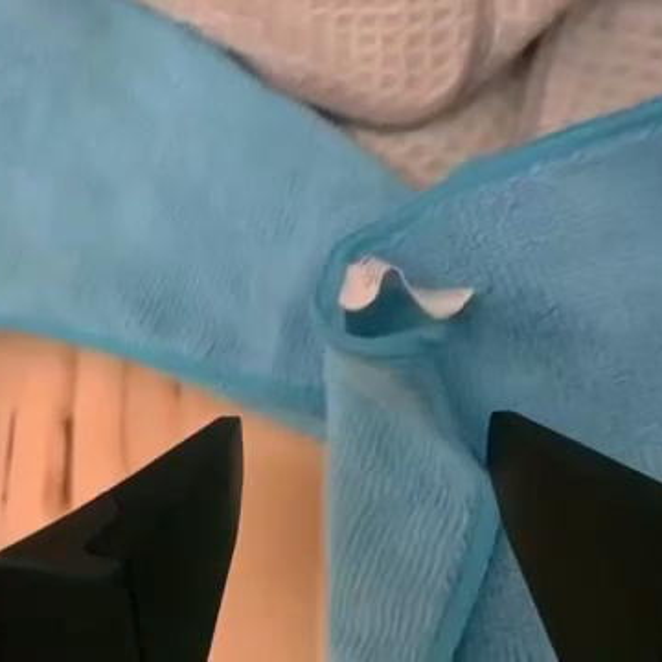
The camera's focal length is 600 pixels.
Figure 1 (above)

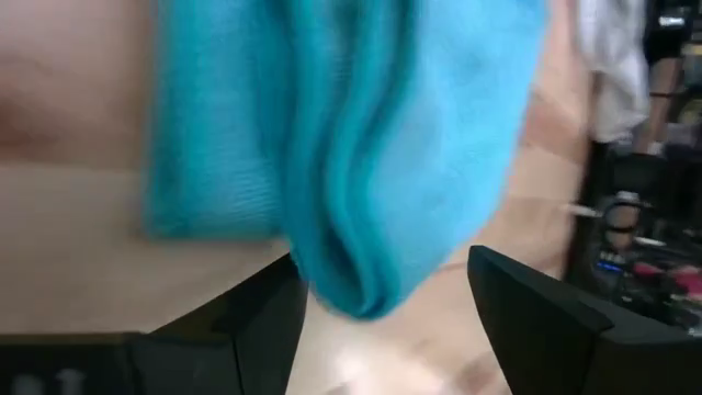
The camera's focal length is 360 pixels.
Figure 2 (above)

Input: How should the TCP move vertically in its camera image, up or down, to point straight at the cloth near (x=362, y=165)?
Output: Should be up.
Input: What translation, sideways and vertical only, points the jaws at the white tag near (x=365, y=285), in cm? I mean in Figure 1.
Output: Approximately 0.3 cm to the right and 2.1 cm up.
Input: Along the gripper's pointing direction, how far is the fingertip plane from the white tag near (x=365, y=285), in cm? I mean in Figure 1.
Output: That'd be 3.1 cm.
